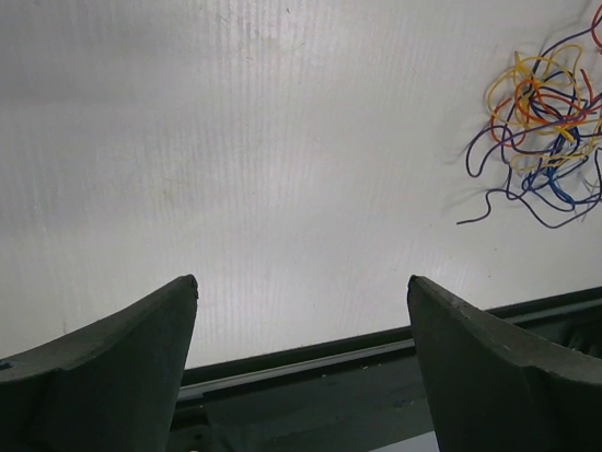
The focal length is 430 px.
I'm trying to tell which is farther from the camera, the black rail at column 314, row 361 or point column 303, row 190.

I'd go with the black rail at column 314, row 361.

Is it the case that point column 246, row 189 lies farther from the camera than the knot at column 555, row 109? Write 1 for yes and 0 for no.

0

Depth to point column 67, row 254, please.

Roughly 234 millimetres from the viewpoint.

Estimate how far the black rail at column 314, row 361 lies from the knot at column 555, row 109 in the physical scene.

Roughly 265 millimetres in a straight line.

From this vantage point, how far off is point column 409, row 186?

Close to 298 millimetres.

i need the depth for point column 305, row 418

Depth: 376 millimetres.

